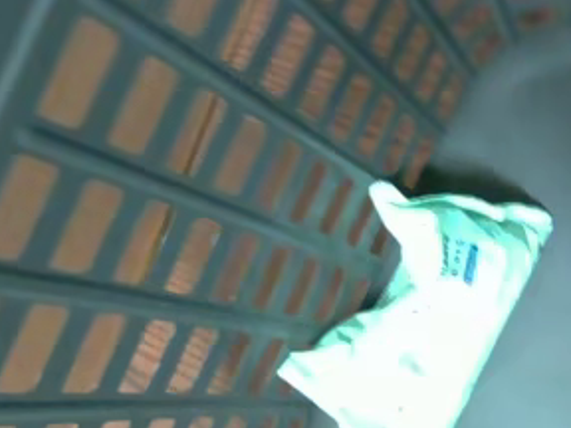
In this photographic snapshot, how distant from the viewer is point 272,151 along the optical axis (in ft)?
0.722

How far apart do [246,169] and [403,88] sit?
92 mm

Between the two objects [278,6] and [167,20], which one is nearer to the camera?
[167,20]

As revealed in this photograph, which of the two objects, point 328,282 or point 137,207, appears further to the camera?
point 328,282

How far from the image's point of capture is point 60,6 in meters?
0.144

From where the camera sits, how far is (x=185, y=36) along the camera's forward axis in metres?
0.173

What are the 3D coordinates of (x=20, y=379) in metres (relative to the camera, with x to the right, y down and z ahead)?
(-0.072, 0.045, 0.174)

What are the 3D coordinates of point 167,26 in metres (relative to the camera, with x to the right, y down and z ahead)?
(-0.031, -0.049, 0.168)

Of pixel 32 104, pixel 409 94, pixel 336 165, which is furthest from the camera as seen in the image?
pixel 409 94

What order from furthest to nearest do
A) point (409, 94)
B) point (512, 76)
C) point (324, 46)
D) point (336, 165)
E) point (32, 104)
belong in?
1. point (512, 76)
2. point (409, 94)
3. point (336, 165)
4. point (324, 46)
5. point (32, 104)

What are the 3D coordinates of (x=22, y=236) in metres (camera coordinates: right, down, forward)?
(-0.065, 0.006, 0.158)

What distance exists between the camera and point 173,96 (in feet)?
0.585

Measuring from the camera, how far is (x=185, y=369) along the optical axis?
22.7 centimetres

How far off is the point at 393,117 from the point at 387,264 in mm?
72

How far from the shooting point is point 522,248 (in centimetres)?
28.1

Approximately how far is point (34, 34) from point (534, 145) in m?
0.235

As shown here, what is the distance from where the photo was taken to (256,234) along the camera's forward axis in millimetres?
230

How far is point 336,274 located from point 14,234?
15.4 cm

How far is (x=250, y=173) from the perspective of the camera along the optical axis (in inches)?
8.47

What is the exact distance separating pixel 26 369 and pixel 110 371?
3.0cm

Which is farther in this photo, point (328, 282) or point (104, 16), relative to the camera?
point (328, 282)

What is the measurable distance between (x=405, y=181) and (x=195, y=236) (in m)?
0.126

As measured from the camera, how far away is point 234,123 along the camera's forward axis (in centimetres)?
20.0
